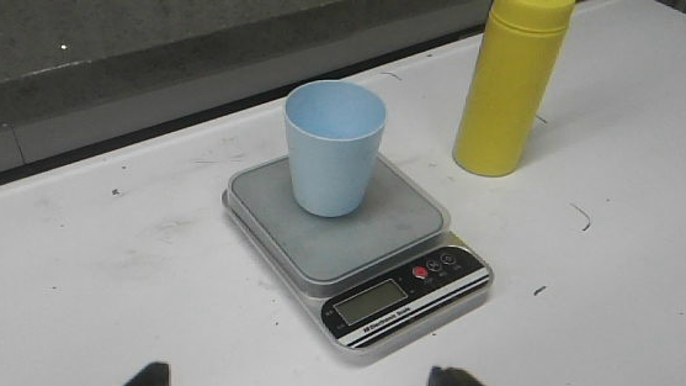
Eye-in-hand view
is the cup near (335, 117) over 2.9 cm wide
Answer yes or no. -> Yes.
